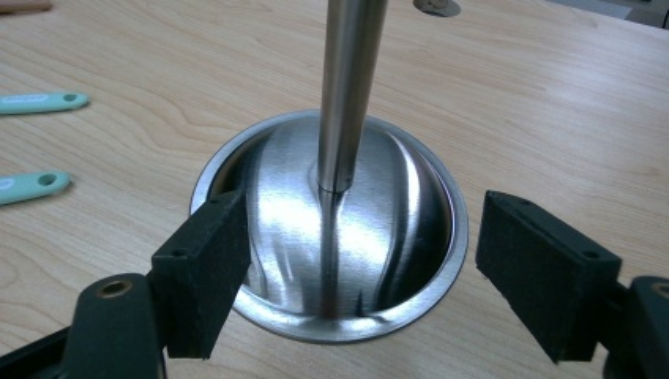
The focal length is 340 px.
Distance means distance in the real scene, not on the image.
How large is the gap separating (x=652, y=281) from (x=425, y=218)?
0.114m

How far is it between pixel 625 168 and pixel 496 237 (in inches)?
7.70

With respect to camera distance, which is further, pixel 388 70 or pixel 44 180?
pixel 388 70

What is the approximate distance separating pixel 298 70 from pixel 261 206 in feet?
0.435

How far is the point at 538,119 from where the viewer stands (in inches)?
9.63

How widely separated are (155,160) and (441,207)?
0.163m

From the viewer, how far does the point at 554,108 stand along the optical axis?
0.254 m

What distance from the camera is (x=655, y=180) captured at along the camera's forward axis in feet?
0.705

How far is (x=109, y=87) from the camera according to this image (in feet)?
0.765

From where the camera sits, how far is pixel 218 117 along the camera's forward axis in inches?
8.74

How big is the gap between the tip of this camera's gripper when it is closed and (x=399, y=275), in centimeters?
5.9

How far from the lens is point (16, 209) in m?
0.170

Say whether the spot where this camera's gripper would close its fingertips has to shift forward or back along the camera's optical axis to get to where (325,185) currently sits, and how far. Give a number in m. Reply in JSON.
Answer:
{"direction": "forward", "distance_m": 0.056}

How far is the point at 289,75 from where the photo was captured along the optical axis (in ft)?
0.841

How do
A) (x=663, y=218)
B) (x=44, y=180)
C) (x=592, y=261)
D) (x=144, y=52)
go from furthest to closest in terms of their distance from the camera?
(x=144, y=52) → (x=663, y=218) → (x=44, y=180) → (x=592, y=261)

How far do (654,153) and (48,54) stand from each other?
1.425ft

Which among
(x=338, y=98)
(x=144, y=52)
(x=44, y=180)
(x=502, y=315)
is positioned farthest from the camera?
(x=144, y=52)

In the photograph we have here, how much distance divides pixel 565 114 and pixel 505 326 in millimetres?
179

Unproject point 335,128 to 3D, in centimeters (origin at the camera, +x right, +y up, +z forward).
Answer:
(0.1, 2.5, 13.9)

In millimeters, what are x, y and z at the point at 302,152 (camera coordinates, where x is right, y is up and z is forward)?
(-18, 22, 198)

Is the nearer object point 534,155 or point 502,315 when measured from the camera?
point 502,315

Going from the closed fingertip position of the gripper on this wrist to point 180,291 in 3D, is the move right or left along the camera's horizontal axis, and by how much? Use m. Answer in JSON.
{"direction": "left", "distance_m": 0.039}

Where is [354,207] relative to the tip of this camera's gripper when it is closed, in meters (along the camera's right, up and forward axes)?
(0.002, 0.000, 0.063)

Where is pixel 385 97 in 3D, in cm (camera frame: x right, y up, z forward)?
(3.8, 6.8, 24.7)

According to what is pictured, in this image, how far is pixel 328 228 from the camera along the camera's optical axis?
0.167m

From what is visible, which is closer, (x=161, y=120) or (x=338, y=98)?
(x=338, y=98)

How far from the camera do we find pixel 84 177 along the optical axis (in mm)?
185
